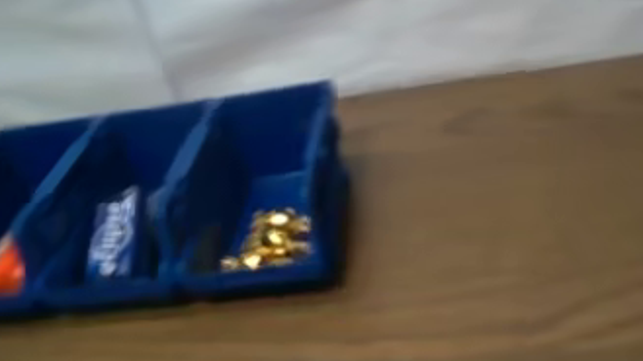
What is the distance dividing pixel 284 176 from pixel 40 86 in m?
0.304

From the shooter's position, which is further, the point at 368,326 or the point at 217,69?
the point at 217,69

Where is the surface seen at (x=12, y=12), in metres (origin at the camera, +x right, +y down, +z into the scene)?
(-0.290, -0.160, 0.645)

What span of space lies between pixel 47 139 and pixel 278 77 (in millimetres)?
214

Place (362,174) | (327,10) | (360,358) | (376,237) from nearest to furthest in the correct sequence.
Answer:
1. (360,358)
2. (376,237)
3. (362,174)
4. (327,10)

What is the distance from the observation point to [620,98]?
539 millimetres

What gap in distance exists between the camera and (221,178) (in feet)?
1.631

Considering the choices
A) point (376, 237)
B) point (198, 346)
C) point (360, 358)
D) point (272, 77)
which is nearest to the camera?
point (360, 358)

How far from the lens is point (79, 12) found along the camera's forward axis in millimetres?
633

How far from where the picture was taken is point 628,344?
0.338 metres

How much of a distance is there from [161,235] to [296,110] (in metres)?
0.160

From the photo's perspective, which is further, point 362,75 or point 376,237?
point 362,75

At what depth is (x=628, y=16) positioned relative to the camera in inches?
22.23

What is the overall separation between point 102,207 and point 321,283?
0.179 m

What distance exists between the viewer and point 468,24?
0.588 metres

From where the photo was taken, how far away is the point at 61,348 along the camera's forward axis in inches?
17.89

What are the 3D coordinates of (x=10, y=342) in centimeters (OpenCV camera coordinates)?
(-21.4, 11.3, 47.2)

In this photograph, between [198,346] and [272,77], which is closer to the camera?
[198,346]

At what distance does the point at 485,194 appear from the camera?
47.8 centimetres

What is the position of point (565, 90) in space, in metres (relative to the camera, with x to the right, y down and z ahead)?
(0.227, -0.084, 0.573)

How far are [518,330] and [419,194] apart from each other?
0.522 feet

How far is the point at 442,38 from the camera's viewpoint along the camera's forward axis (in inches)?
23.62

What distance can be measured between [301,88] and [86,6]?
253 millimetres
